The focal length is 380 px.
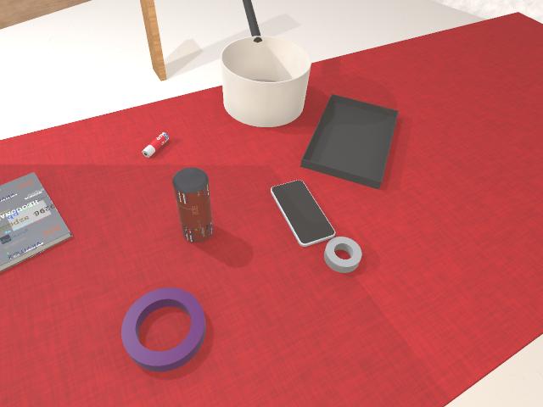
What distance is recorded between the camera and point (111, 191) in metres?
0.718

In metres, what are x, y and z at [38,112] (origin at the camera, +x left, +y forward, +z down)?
(1.219, 2.008, -0.477)

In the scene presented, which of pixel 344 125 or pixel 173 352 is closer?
pixel 173 352

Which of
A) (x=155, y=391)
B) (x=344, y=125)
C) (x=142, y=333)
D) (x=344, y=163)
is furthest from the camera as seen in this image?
(x=344, y=125)

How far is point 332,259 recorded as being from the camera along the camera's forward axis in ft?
2.059

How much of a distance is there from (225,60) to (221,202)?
362 mm

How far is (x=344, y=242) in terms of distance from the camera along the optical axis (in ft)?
2.136

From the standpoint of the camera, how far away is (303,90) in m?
0.849

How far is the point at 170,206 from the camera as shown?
0.703 metres

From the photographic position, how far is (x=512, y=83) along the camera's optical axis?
1.058 metres

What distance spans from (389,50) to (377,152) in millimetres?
475

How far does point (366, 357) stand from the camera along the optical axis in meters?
0.546

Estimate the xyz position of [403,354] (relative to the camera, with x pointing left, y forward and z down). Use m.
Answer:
(-0.190, 0.552, 0.217)

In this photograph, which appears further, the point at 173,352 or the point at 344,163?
the point at 344,163

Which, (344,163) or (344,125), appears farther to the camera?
(344,125)

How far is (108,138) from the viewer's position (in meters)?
0.812

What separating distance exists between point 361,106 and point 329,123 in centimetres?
10.5

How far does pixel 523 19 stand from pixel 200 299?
4.824 ft

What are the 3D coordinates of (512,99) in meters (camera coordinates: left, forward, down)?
(-0.632, 1.005, -0.272)

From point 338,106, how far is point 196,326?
62.8 cm

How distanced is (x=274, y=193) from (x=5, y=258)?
45.2 centimetres

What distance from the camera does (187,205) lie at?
57.6 cm

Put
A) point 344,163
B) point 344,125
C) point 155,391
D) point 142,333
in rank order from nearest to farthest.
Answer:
1. point 155,391
2. point 142,333
3. point 344,163
4. point 344,125
